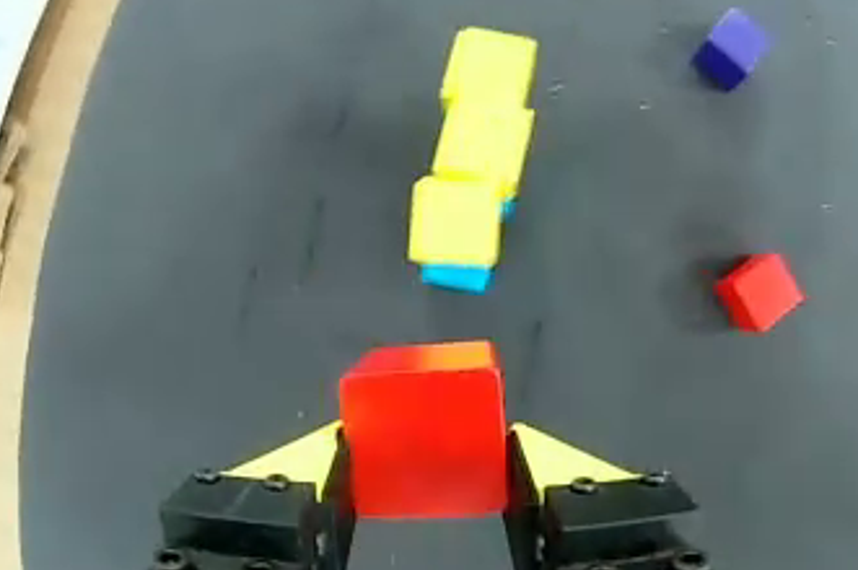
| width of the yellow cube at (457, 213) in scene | 32 millimeters |
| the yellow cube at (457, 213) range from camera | 201 millimeters |
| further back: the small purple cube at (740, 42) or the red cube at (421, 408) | The small purple cube |
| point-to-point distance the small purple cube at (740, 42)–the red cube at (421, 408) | 265 millimeters |
